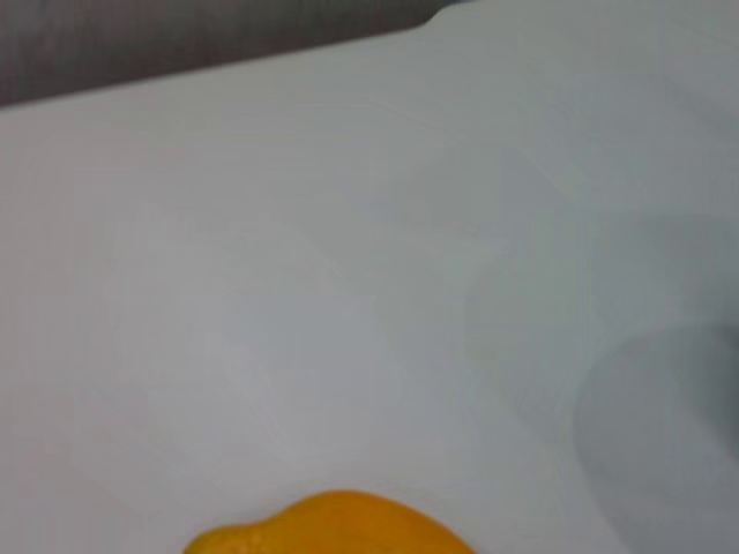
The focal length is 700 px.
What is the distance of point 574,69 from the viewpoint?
1.604 feet

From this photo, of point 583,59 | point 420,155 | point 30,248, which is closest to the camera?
point 30,248

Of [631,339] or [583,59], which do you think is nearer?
[631,339]

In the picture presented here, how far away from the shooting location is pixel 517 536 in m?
0.299

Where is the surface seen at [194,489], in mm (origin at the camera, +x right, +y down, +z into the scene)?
(-71, 89, 301)

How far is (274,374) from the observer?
1.091 ft

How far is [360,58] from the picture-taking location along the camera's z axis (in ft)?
1.602

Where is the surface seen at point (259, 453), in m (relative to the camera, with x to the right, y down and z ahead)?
(-0.045, 0.077, 0.312)

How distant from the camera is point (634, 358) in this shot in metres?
0.358

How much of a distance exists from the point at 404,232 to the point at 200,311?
0.118m

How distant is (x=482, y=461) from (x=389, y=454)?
0.042 meters

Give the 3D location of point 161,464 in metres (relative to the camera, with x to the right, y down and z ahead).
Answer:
(-0.087, 0.080, 0.306)

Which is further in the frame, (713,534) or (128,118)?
(128,118)

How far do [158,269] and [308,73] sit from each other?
189 mm

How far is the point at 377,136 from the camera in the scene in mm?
436

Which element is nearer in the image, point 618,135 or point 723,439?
point 723,439

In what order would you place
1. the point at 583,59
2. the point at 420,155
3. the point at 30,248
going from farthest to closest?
1. the point at 583,59
2. the point at 420,155
3. the point at 30,248

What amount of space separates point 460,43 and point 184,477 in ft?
1.172

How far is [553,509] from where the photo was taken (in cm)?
31.0

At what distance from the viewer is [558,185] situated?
16.49 inches

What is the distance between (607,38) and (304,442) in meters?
0.381

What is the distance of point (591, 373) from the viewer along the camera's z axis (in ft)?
1.150

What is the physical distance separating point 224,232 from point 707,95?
34.7 cm
